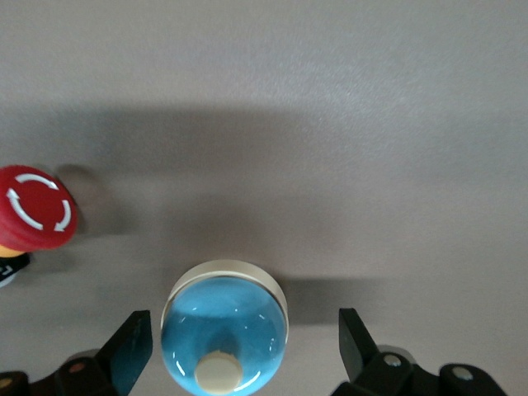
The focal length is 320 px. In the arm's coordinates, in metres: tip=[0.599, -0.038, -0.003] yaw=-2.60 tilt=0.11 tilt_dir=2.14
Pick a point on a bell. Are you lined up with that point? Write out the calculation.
Bell: pixel (225, 333)
Where the gripper would land: (244, 315)
Error right in the image ≈ -0.005 m
Error up in the image ≈ 0.010 m (measured in the arm's xy plane; from this camera angle, the point appears below the landing spot)
Image right, in the arm's axes = (cos(yaw), sin(yaw)) = (cos(-2.60), sin(-2.60)) = (-0.857, -0.516)
Image up, in the arm's axes = (-sin(yaw), cos(yaw)) = (0.516, -0.857)
Move = error right × image right + error up × image up = -0.005 × (-0.857, -0.516) + 0.010 × (0.516, -0.857) = (0.009, -0.006) m
Goal = tip + move = (0.599, -0.038) + (0.009, -0.006) = (0.608, -0.044) m
Length of the move = √(0.009² + (-0.006)²) = 0.011 m
Lined up (within 0.02 m)? 0.011 < 0.02, so yes
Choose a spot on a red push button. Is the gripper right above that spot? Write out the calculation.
Red push button: pixel (34, 207)
Where the gripper would land: (244, 315)
Error right in the image ≈ -0.084 m
Error up in the image ≈ 0.064 m
Image right, in the arm's axes = (cos(yaw), sin(yaw)) = (cos(-2.60), sin(-2.60)) = (-0.857, -0.516)
Image up, in the arm's axes = (-sin(yaw), cos(yaw)) = (0.516, -0.857)
Move = error right × image right + error up × image up = -0.084 × (-0.857, -0.516) + 0.064 × (0.516, -0.857) = (0.105, -0.012) m
Goal = tip + move = (0.599, -0.038) + (0.105, -0.012) = (0.704, -0.050) m
Length of the move = √(0.105² + (-0.012)²) = 0.106 m
Lined up (within 0.02 m)? 0.106 ≥ 0.02, so no
